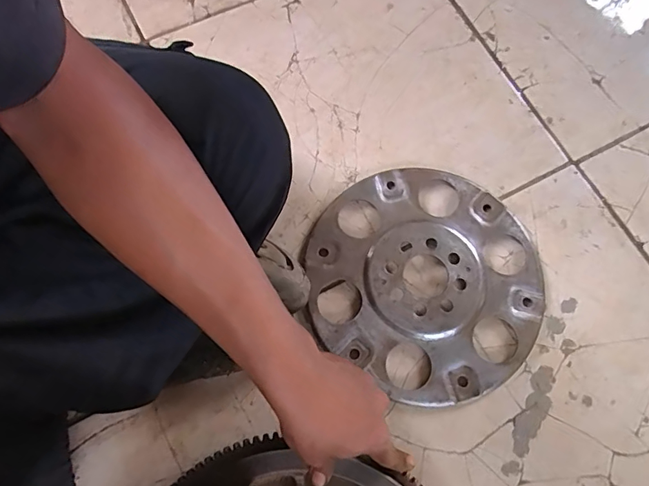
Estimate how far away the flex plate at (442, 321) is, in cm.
50.7
